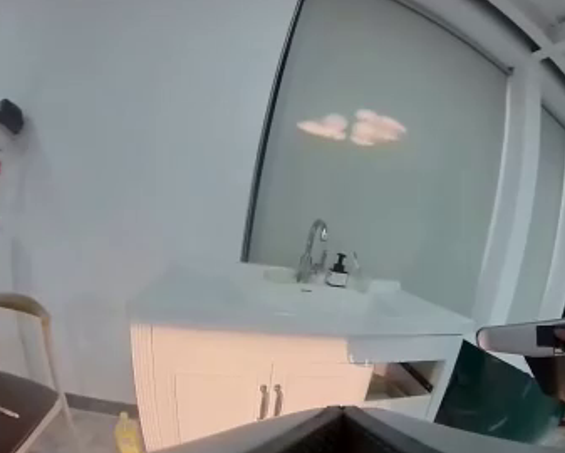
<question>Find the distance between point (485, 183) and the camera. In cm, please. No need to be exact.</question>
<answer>~138cm</answer>
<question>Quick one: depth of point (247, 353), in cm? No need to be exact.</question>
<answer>~56cm</answer>
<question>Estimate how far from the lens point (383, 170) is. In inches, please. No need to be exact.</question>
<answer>~50in</answer>
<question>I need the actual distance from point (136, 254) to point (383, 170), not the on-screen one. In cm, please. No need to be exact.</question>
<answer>~122cm</answer>
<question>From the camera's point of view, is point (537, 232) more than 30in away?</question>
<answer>Yes</answer>
